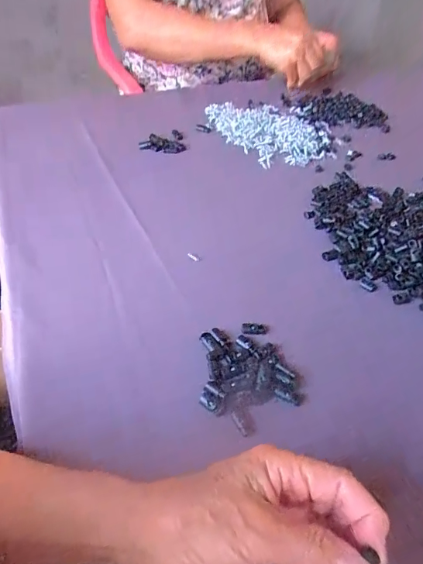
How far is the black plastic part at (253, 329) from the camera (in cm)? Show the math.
Edges: (241, 328), (268, 328)
Physical size ≈ 2.6 cm
Apparent size = 268 - 241 = 27 px
Focal length ≈ 430 px
Depth = focal length · physical size / apparent size = 430 · 2.6 / 27 = 41.4 cm
